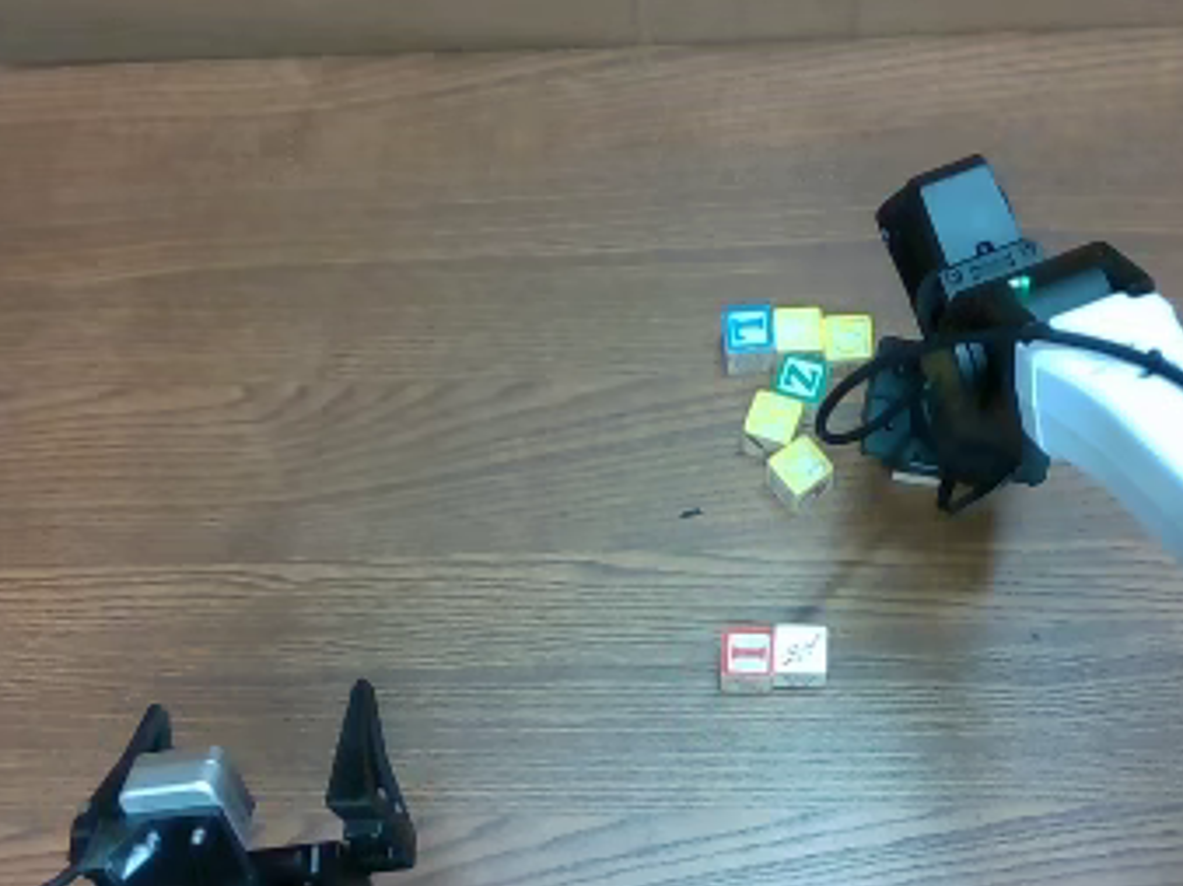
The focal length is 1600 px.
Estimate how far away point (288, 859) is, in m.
0.694
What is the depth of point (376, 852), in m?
0.736
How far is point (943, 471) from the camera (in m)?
0.863
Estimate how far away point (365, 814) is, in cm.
70.9
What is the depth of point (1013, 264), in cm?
74.3
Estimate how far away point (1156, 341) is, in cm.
63.3
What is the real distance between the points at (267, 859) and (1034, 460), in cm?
44.7
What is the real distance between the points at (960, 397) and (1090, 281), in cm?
7.2
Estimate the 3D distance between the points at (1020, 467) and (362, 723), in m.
0.373
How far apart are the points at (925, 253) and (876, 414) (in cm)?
11.6
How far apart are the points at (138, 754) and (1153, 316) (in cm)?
49.2
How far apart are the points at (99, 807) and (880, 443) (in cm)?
43.3
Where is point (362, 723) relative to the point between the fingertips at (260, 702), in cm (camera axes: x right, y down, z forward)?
5.1, 0.9, -1.2
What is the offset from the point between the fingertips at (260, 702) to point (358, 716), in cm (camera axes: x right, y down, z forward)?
5.2, 0.5, -2.3
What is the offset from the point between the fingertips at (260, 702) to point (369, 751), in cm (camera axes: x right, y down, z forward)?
5.5, 2.2, -1.4
